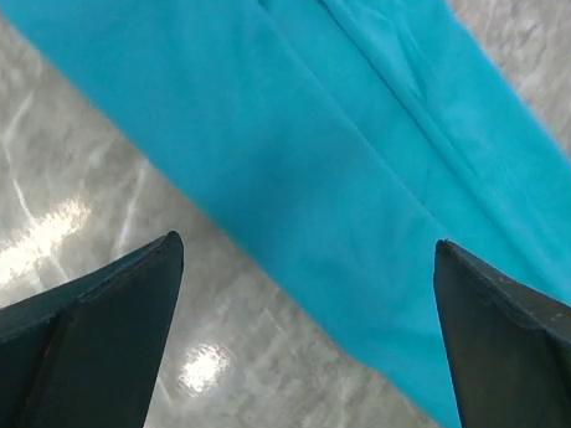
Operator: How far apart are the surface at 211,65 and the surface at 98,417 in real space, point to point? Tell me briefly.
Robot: Roughly 22.5 cm in a straight line.
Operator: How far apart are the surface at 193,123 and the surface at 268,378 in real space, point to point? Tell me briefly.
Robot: Roughly 16.2 cm in a straight line.
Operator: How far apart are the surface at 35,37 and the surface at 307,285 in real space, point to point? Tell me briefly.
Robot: Roughly 21.0 cm in a straight line.
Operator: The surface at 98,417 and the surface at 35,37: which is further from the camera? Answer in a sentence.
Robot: It would be the surface at 35,37.
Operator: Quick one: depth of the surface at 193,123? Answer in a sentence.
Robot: I'd say 28.7 cm.
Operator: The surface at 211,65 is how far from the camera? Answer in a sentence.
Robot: I'd estimate 28.6 cm.
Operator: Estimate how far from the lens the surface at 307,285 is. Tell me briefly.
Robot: Approximately 30.7 cm.
